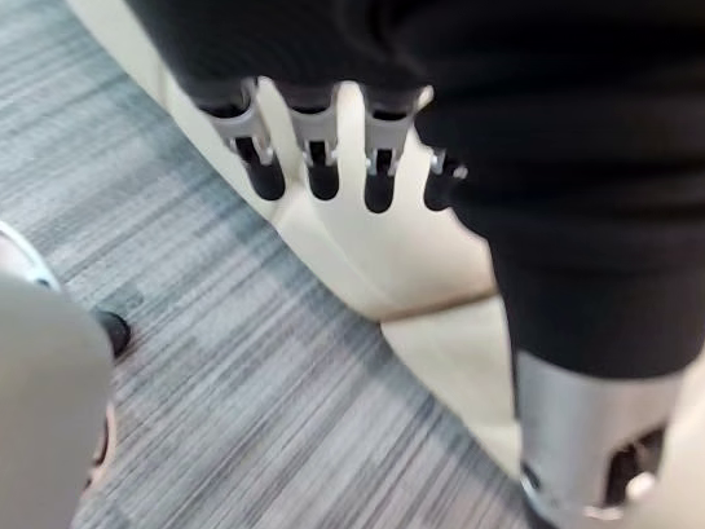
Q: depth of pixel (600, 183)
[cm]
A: Roughly 4.0 centimetres.
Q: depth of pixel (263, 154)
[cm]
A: Roughly 14.5 centimetres.
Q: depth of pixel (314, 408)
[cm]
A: Roughly 63.2 centimetres.
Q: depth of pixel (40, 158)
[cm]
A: Roughly 59.9 centimetres.
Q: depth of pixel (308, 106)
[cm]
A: Roughly 13.8 centimetres.
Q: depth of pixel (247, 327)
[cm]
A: Roughly 62.8 centimetres.
